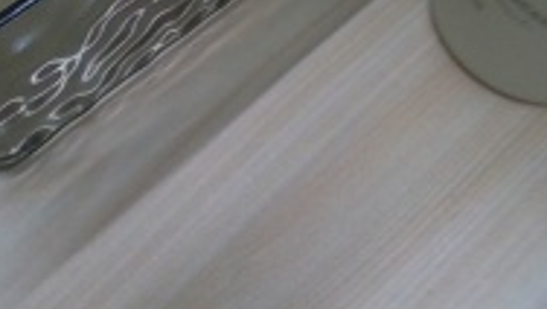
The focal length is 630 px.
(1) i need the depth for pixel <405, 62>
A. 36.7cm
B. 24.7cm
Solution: B. 24.7cm
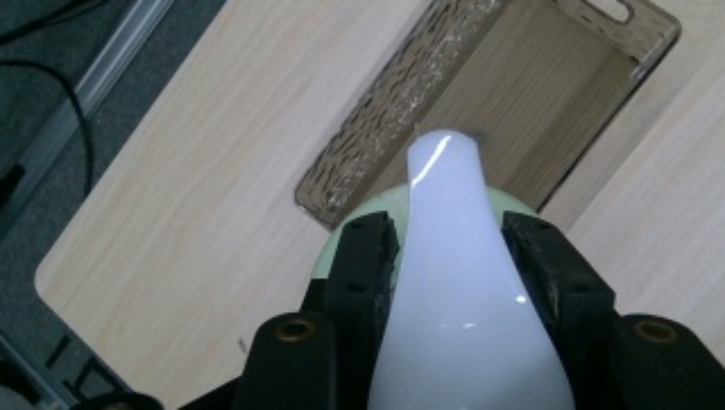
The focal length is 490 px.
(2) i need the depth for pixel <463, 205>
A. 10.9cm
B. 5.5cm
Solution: A. 10.9cm
